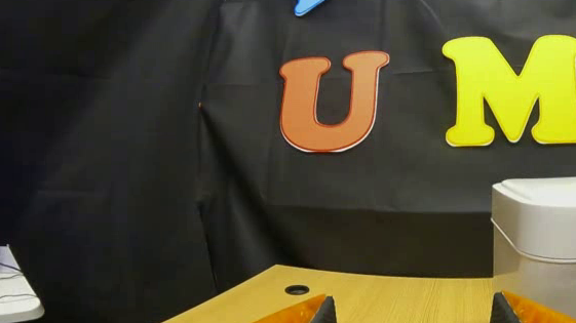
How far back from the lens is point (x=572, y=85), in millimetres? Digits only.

479

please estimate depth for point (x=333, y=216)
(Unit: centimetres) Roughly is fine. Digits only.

75

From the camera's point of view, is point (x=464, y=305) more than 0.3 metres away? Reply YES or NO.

YES

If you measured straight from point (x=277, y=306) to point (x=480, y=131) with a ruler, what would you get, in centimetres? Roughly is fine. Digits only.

57

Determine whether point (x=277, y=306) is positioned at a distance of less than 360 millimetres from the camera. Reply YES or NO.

NO

